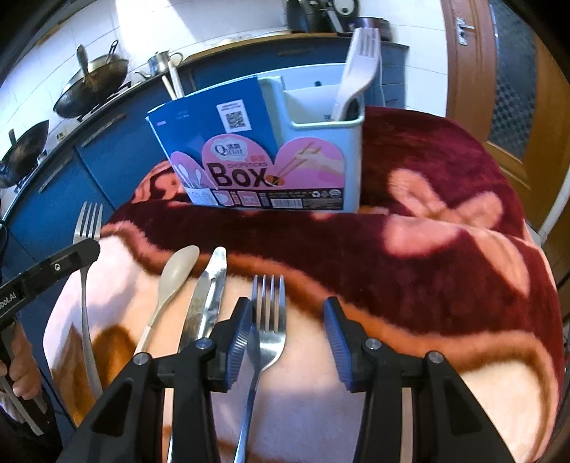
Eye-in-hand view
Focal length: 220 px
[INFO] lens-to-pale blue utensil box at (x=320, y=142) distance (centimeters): 13
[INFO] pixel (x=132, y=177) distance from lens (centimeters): 50
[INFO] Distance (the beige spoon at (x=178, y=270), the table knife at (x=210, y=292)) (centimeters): 4
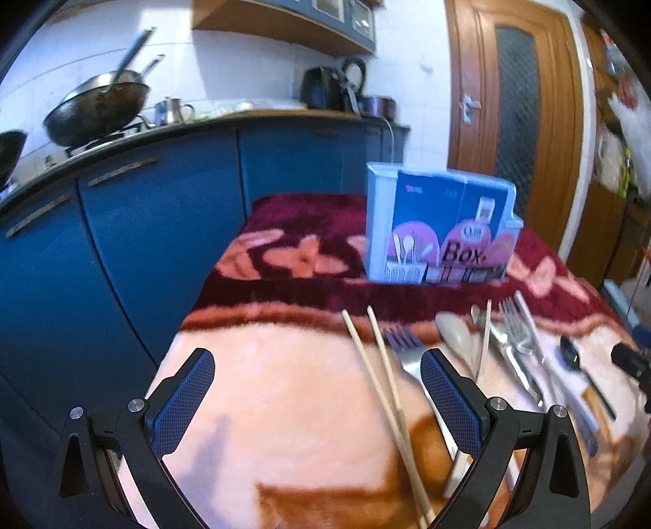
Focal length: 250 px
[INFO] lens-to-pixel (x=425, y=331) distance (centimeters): 19
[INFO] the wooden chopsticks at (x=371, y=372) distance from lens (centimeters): 16
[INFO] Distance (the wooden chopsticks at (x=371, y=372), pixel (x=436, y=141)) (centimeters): 156
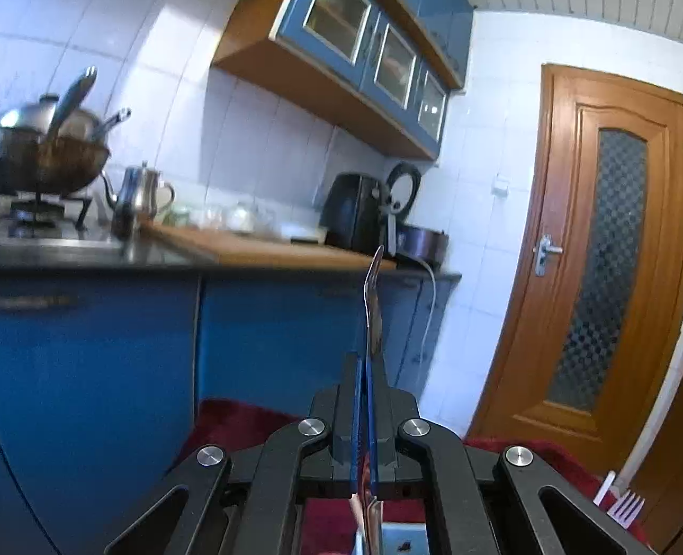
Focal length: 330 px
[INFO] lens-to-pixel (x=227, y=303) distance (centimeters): 53
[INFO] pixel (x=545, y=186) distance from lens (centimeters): 120
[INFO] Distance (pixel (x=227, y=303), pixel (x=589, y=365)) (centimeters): 142
